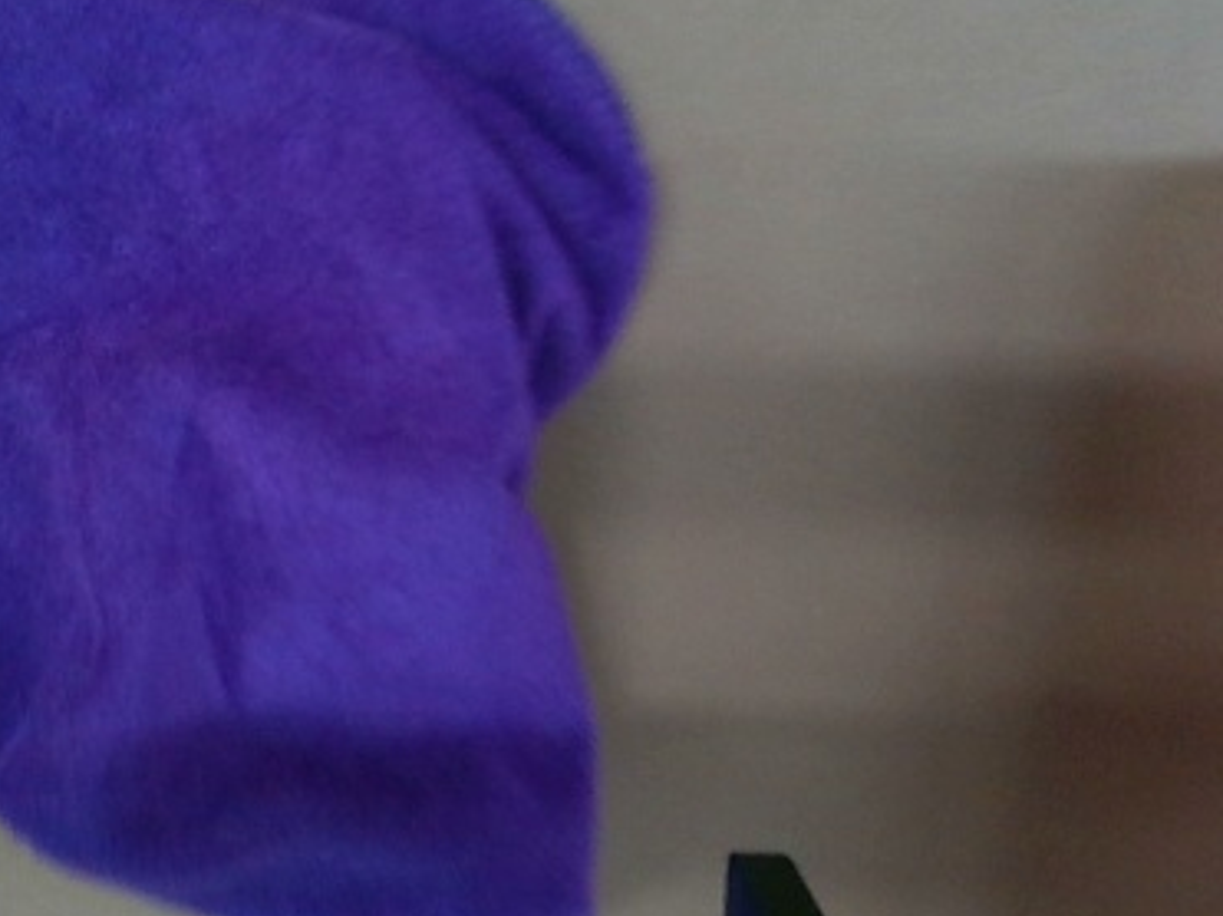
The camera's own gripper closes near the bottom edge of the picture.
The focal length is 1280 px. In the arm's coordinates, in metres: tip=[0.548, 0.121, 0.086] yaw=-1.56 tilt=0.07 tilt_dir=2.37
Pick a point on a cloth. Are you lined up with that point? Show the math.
Cloth: pixel (126, 327)
Spot straight below the gripper: (395, 711)
Error right in the picture ≈ -0.048 m
Error up in the picture ≈ 0.065 m
Picture right, in the arm's axes = (cos(yaw), sin(yaw)) = (cos(-1.56), sin(-1.56)) = (0.011, -1.000)
Picture up, in the arm's axes = (-sin(yaw), cos(yaw)) = (1.000, 0.011)
Move = error right × picture right + error up × picture up = -0.048 × (0.011, -1.000) + 0.065 × (1.000, 0.011) = (0.064, 0.049) m
New position = tip + move = (0.548, 0.121) + (0.064, 0.049) = (0.612, 0.170) m
Distance to move = √(0.064² + 0.049²) = 0.081 m
Lined up (within 0.02 m)? 0.081 ≥ 0.02, so no
